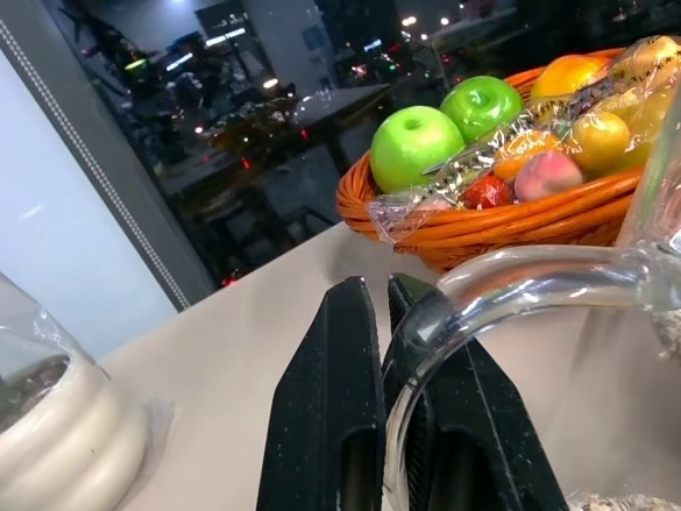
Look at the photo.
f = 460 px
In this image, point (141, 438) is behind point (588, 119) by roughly 4.1 centimetres.
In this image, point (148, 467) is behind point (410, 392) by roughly 19.8 centimetres.
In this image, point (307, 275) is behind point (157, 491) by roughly 15.4 centimetres.
